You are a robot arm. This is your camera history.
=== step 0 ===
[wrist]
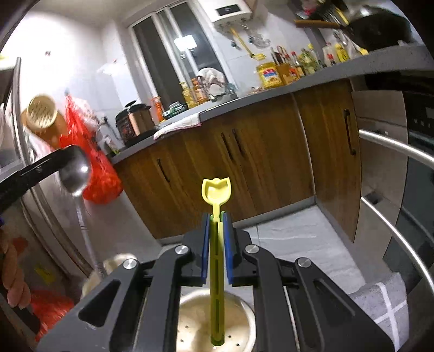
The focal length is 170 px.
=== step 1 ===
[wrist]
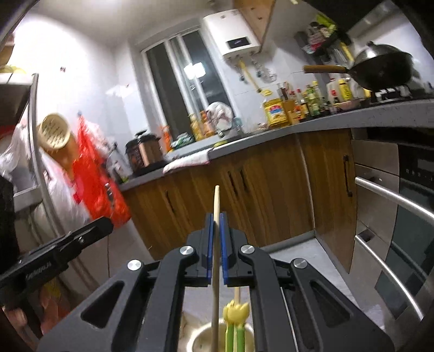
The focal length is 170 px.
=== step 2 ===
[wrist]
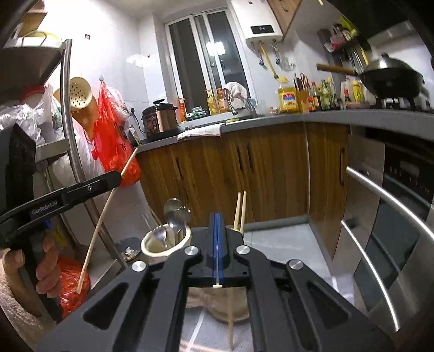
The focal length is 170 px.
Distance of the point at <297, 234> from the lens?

The range from the camera to the point at <297, 234> is 103.4 centimetres.

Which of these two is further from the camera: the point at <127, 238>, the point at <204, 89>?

Ranking the point at <127, 238> and the point at <204, 89> by depth, the farther comes out as the point at <204, 89>.

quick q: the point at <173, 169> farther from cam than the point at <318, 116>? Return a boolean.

true

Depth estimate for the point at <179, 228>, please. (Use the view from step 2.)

The depth at the point at <179, 228> is 24.5 centimetres.

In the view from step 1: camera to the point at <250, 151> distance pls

The distance between the lens and the point at <250, 151> is 90.0 centimetres.

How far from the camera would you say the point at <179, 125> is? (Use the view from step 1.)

Along the camera's viewing axis, the point at <179, 125> is 160.4 centimetres out.

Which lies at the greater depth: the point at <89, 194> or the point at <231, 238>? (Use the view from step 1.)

Of the point at <89, 194> and the point at <231, 238>, the one with the larger depth is the point at <89, 194>.

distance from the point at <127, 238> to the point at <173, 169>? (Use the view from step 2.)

Taking depth into account, the point at <127, 238> and the point at <173, 169> are 56.5 centimetres apart.

